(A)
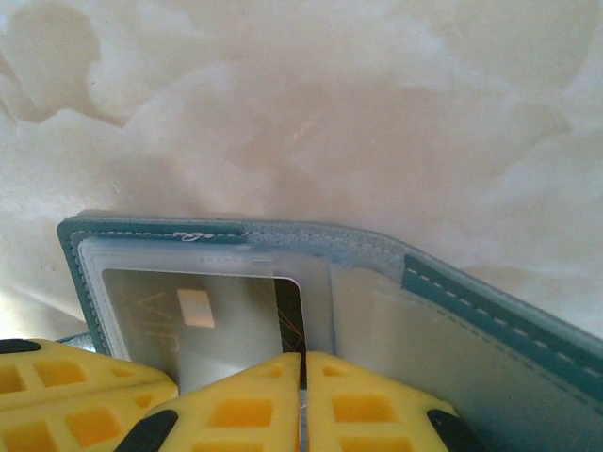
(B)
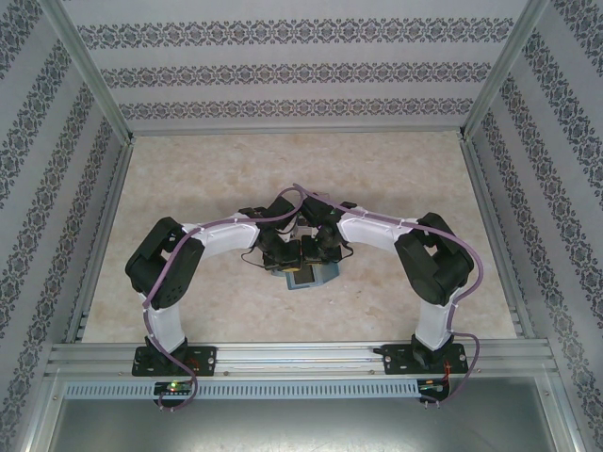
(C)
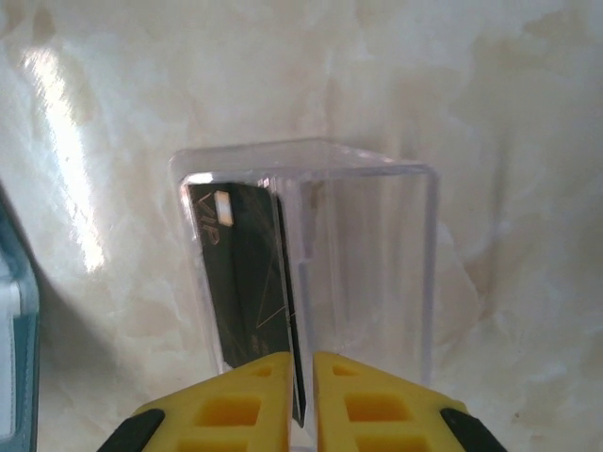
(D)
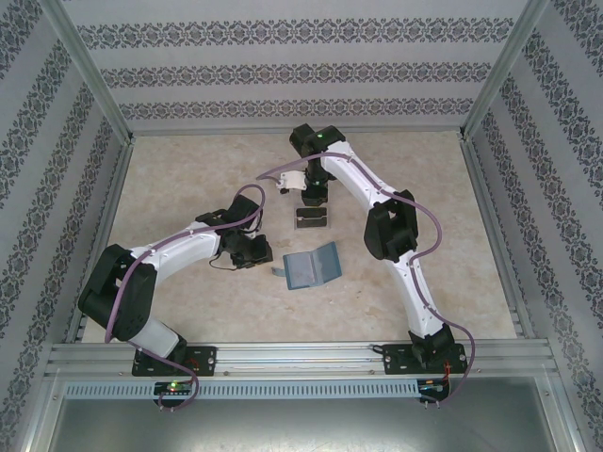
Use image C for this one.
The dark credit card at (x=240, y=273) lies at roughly 12.4 centimeters from the camera.
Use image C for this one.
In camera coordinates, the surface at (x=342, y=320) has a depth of 17.3 centimeters.
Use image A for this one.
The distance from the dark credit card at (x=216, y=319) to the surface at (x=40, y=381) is 4.1 centimeters.
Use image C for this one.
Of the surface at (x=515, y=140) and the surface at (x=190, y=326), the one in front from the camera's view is the surface at (x=515, y=140).
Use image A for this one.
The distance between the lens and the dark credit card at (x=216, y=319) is 9.3 centimeters.
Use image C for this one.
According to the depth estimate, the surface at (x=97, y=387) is 18.4 centimeters from the camera.
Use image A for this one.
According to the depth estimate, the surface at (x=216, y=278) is 8.9 centimeters from the camera.
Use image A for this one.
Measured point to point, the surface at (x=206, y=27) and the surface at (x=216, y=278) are 5.5 centimeters apart.
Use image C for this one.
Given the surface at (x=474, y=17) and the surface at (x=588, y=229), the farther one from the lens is the surface at (x=588, y=229).
